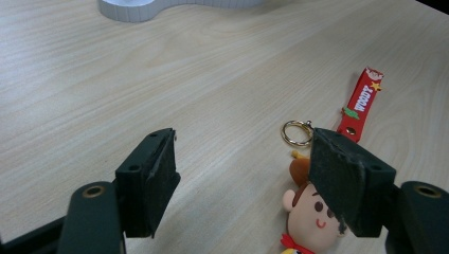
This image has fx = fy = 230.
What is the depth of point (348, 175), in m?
0.07
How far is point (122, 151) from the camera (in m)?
0.14
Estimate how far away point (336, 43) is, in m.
0.27
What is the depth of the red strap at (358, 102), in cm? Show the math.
True size ≈ 1.7 cm
Opposite edges: (350, 99), (369, 107)
Size in pixels = √((369 − 350)² + (107 − 99)²) = 21 px
Depth = focal length × true size / size in pixels = 230 × 1.7 / 21 = 18.6 cm
